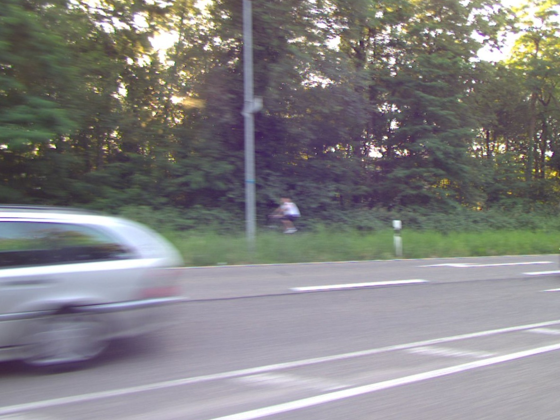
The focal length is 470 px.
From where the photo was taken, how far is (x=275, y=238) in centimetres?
1237

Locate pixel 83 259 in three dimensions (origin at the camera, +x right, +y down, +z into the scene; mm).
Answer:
(-1769, 426, 4303)

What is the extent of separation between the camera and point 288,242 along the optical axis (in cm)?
1290

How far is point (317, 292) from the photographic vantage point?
7.71 metres

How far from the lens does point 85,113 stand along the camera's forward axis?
2005cm

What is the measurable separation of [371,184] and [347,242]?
1352 cm

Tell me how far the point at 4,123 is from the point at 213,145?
735cm

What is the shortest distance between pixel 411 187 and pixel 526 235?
8.27 m

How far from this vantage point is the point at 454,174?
25.8m

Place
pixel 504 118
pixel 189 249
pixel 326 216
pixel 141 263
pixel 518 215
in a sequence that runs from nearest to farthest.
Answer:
pixel 141 263, pixel 189 249, pixel 326 216, pixel 518 215, pixel 504 118

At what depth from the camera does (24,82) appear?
15.8 meters

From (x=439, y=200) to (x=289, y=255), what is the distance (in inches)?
635

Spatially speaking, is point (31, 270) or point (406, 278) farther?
point (406, 278)

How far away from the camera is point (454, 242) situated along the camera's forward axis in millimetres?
15152

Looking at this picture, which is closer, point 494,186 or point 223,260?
point 223,260

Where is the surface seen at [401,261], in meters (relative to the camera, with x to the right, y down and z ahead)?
(3.14, 1.27, 11.92)

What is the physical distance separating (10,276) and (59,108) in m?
11.7

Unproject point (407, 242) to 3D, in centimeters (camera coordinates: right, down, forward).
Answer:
(401, 98, 1449)

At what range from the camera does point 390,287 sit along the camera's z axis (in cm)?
819

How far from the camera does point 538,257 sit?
13.5 metres

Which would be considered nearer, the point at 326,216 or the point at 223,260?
the point at 223,260

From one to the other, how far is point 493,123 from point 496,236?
88.3ft

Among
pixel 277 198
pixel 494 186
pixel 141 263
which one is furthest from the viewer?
pixel 494 186
